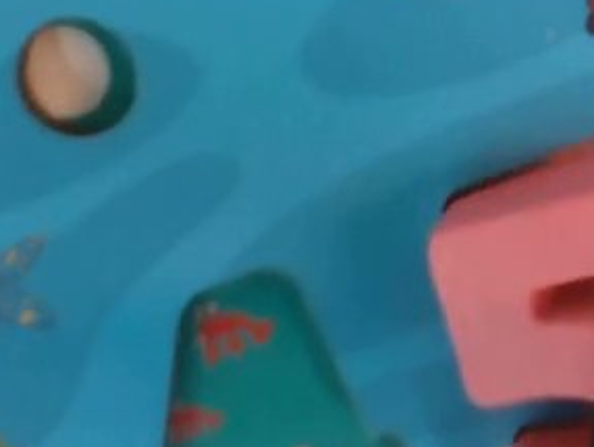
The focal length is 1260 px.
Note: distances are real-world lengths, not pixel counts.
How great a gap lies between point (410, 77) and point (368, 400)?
4.1 centimetres

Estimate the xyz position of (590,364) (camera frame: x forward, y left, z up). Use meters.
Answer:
(0.139, -0.032, -0.015)

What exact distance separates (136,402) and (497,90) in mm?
59

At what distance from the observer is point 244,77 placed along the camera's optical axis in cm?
14.6

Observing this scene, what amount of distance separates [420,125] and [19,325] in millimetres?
55

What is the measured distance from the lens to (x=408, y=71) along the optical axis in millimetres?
145

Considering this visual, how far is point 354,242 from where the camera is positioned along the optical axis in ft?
0.49

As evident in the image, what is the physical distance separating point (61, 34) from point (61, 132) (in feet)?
0.04

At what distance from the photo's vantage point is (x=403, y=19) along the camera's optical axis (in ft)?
0.47

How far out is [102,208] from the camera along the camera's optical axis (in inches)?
5.97

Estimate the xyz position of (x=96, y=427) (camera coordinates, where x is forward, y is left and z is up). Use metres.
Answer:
(0.160, 0.025, -0.026)

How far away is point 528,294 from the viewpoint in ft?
0.45

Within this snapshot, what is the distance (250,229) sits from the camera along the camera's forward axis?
0.15 m

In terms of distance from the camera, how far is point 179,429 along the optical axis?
0.525 ft

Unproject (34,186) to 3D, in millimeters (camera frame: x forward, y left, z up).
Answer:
(151, 32, 4)

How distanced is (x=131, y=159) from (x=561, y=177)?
0.163 ft

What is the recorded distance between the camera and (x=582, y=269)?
135 mm

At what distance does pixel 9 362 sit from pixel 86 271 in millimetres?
16
